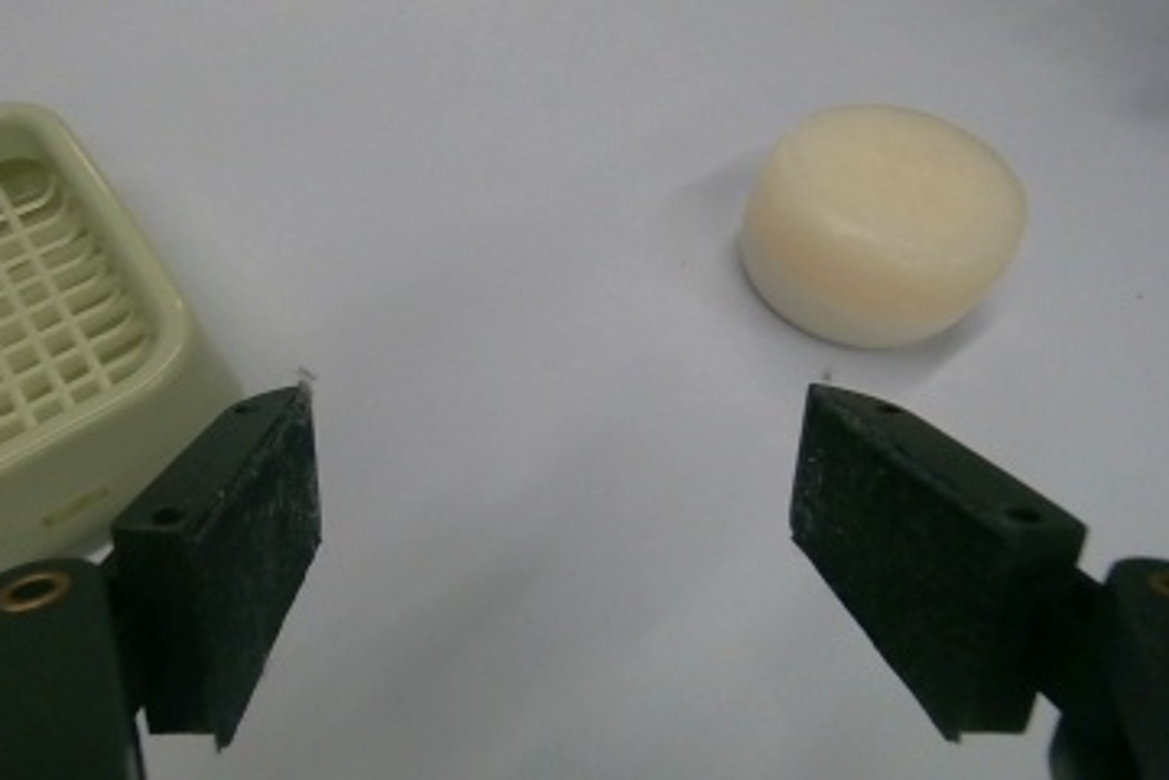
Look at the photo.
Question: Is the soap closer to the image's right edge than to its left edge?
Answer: yes

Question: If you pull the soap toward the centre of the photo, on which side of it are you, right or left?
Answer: left

